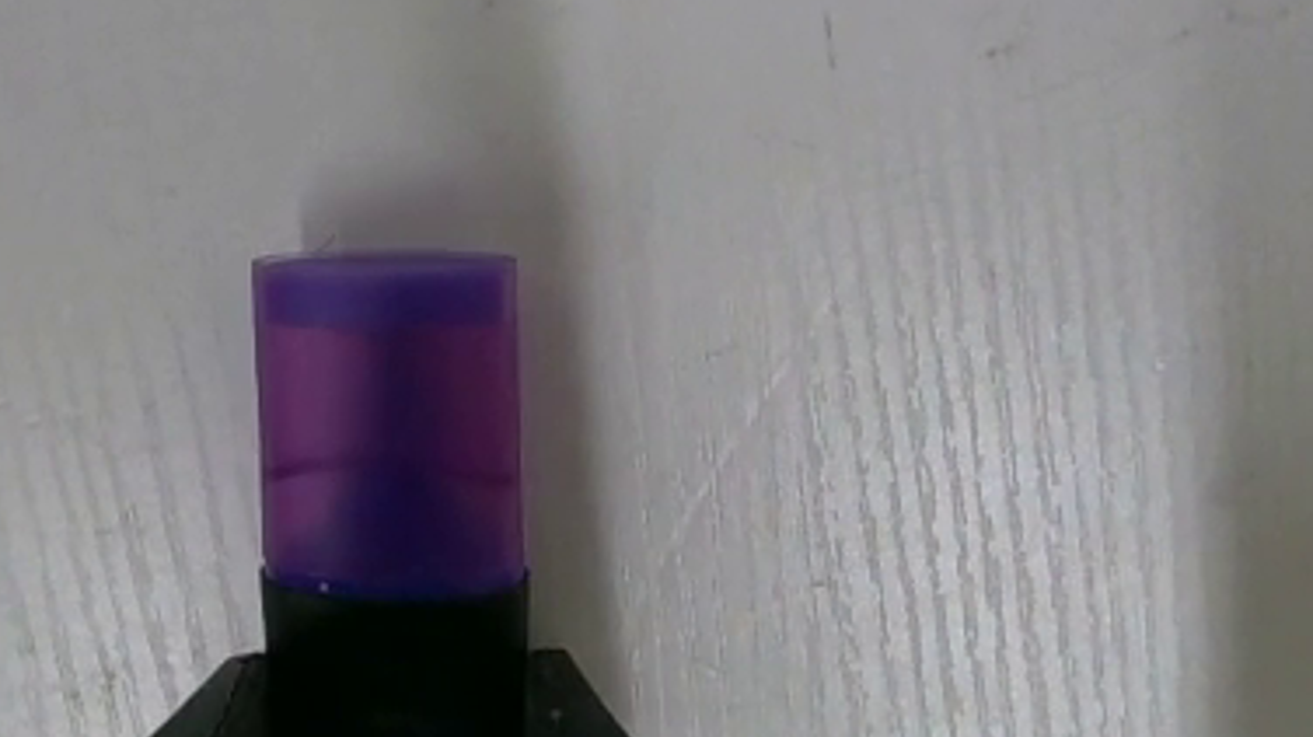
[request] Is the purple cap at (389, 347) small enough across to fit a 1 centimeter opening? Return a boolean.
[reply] False
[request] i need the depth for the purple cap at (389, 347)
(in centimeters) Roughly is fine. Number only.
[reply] 13
